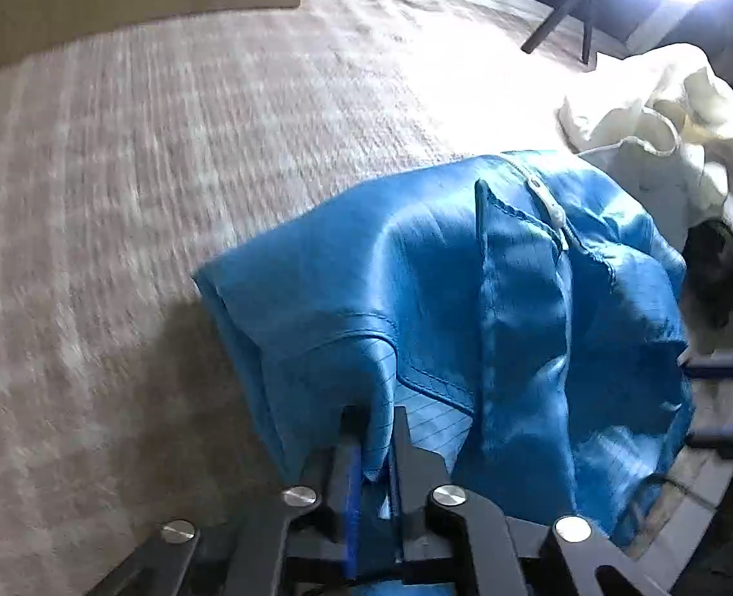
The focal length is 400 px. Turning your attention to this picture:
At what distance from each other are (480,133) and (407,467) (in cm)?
33.5

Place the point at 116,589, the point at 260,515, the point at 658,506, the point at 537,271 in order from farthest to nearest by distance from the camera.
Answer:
the point at 658,506 > the point at 537,271 > the point at 260,515 > the point at 116,589

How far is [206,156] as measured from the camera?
9.41 inches

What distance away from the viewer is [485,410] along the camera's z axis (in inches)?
5.84

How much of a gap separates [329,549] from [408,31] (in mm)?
484

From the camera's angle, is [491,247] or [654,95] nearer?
[491,247]

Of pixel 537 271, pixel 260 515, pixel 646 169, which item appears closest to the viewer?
pixel 260 515

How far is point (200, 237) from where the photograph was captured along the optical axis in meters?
0.217

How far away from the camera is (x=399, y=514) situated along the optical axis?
0.072m

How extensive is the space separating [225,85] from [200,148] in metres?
0.073

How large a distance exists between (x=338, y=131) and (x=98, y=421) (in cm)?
25.3

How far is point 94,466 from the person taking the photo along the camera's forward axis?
151 mm

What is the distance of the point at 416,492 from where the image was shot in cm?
7.9

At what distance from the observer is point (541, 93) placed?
43.0 cm

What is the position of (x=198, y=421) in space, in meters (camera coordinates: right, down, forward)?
(-0.085, 0.061, 0.179)

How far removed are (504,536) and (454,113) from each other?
0.361 metres

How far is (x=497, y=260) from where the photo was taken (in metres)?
0.153

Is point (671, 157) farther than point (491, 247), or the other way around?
point (671, 157)

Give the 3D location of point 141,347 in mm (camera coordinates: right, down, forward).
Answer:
(-118, 25, 183)

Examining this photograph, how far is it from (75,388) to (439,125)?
0.336 metres

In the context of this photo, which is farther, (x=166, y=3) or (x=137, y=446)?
(x=166, y=3)

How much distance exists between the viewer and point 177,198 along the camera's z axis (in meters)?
0.222

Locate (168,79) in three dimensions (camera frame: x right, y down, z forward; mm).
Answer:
(-160, -177, 255)
